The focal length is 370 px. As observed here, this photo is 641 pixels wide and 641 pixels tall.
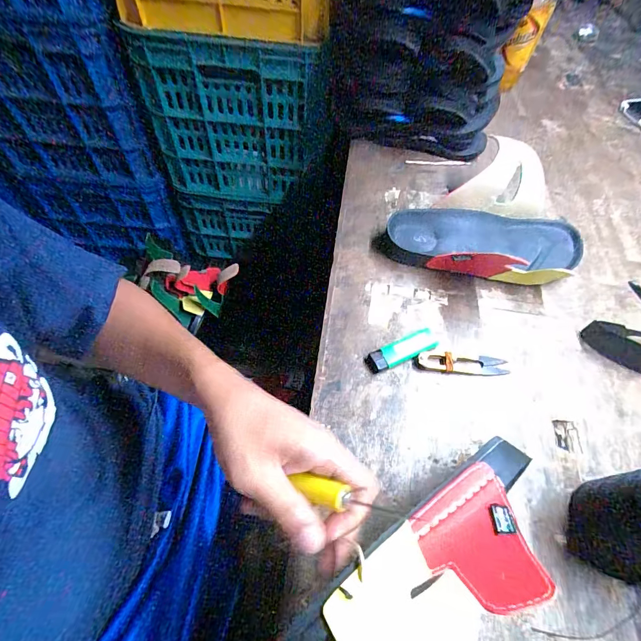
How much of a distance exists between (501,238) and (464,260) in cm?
9.9

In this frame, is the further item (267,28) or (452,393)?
(267,28)

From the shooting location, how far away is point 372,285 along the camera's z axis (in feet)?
1.483

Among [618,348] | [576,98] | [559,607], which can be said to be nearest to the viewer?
[559,607]

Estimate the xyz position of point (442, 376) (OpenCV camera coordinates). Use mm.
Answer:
(131, 60, 394)

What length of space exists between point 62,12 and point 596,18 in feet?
3.490

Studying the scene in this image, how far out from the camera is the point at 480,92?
50.7 cm

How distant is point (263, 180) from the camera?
77.6 centimetres

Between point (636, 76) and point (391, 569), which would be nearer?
point (391, 569)

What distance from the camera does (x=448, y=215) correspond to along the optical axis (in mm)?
477

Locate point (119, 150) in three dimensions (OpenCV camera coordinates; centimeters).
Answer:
(-38.7, -32.6, 70.5)

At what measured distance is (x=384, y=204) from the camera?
1.738 feet

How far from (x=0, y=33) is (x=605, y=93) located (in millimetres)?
1025

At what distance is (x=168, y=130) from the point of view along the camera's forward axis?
2.235 feet

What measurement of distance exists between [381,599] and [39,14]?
81.1cm

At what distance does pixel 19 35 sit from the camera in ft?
1.801

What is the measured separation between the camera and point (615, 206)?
1.775 feet

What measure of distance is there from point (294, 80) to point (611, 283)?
0.551 m

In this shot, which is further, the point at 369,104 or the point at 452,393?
the point at 369,104

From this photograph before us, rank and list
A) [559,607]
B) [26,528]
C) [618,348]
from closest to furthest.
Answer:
[559,607] < [26,528] < [618,348]

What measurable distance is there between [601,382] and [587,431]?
6.4 cm

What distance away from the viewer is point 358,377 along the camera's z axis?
38.4 centimetres

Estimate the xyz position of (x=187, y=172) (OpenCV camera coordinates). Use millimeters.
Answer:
(-276, -307, 758)
